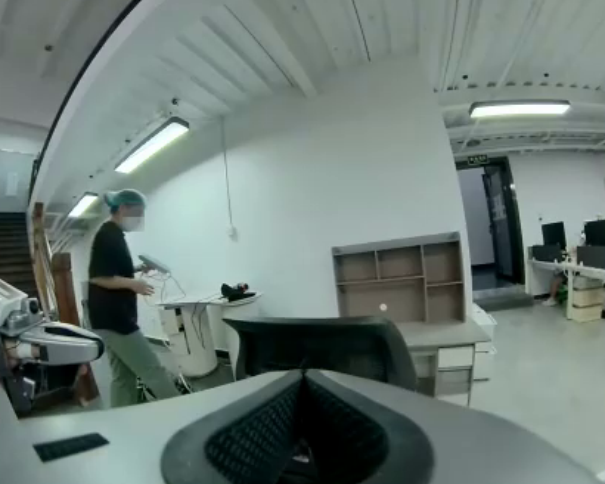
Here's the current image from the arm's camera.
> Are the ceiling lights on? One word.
Yes
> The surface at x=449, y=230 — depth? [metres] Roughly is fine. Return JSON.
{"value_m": 1.5}
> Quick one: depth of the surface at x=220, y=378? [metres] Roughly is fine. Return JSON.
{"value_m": 1.8}
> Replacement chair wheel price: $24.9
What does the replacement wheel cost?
The replacement chair wheel costs $24.9.
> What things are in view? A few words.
Person, chair, desks, shelves, monitors, ceiling lights
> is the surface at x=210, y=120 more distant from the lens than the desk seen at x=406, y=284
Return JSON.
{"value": true}
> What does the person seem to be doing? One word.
Working
